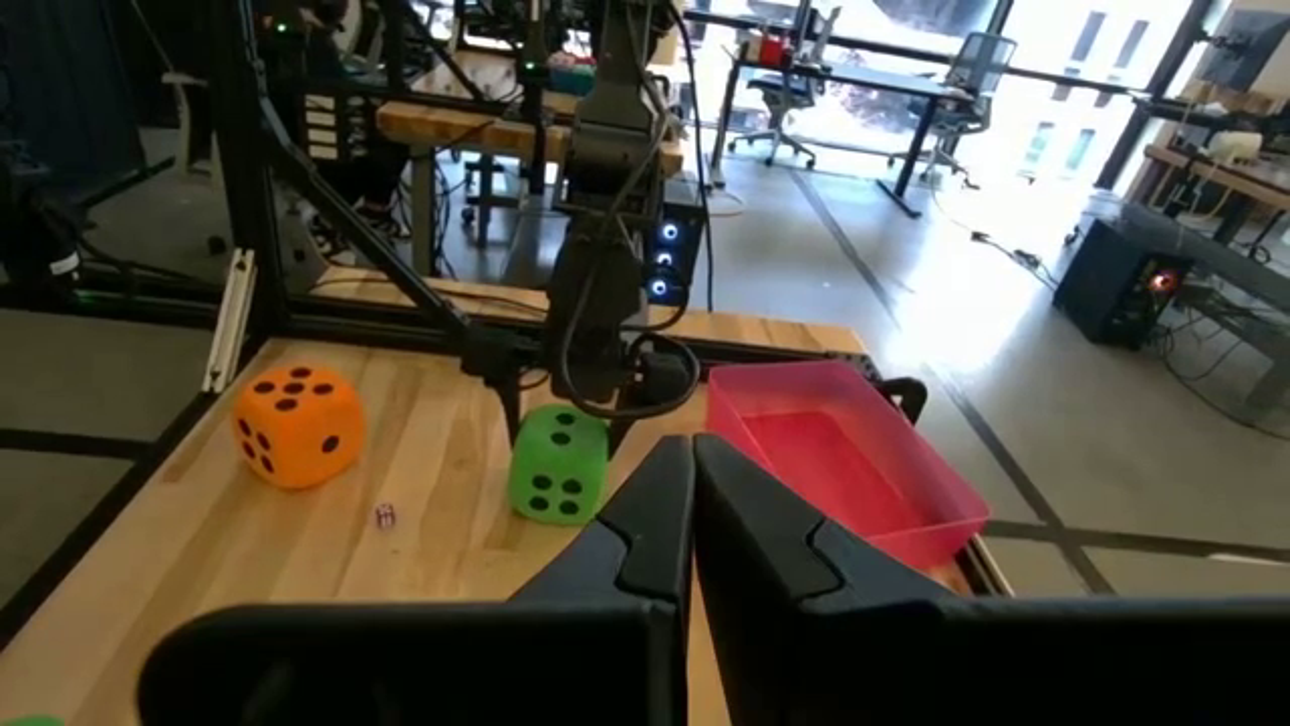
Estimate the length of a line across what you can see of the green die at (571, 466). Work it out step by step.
Actual size: about 8.1 cm
Endpoints: (512, 457), (605, 472)
Size in pixels = sqrt((605 - 512)^2 + (472 - 457)^2) = 94 px
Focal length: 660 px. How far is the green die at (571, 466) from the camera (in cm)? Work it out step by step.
Distance = focal length * actual size / size in pixels = 660 * 8.1 / 94 = 56.9 cm
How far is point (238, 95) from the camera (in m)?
0.609
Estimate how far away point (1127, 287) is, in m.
2.947
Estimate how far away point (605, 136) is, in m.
0.482
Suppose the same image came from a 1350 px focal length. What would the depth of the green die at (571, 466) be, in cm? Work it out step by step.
Distance = focal length * actual size / size in pixels = 1350 * 8.1 / 94 = 116.3 cm
